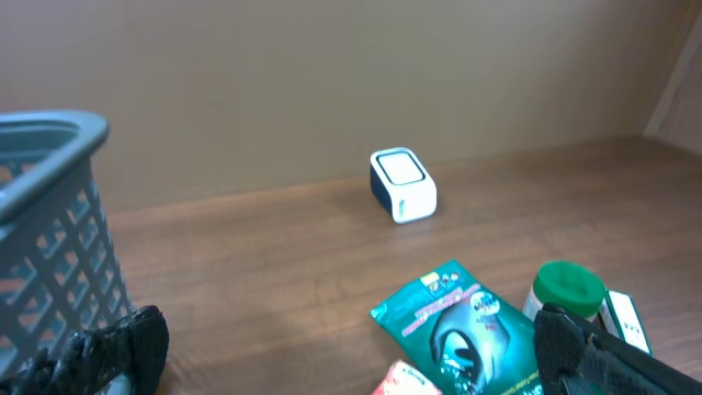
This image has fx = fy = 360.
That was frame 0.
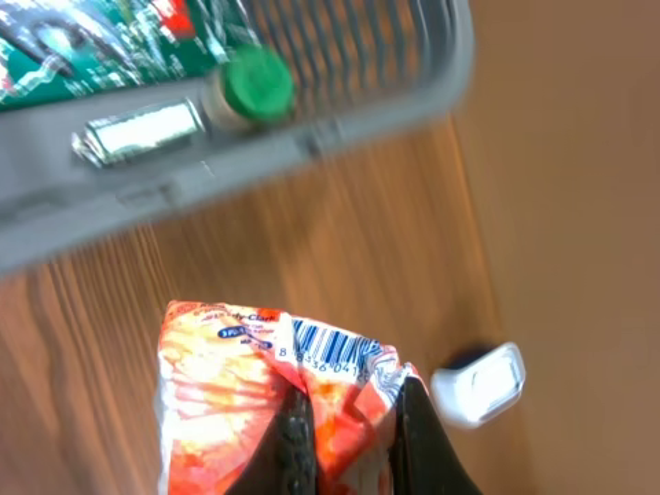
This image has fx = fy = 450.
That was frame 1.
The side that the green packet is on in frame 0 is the right.
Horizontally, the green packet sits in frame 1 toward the left.
